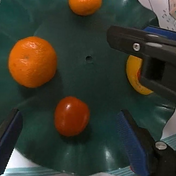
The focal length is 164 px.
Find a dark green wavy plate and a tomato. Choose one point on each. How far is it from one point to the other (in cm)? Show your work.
Dark green wavy plate: pixel (41, 137), depth ≈ 14.2 cm
Tomato: pixel (72, 116), depth ≈ 13.8 cm
Difference across the image ≈ 3.6 cm
Depth difference = 14.2 − 13.8 = 0.4 cm
Straight-line distance = √(difference across the image² + depth difference²) = √(3.6² + 0.4²) = 3.6 cm
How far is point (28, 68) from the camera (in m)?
0.131
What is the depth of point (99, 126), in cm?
16.5
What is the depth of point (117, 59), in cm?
19.1
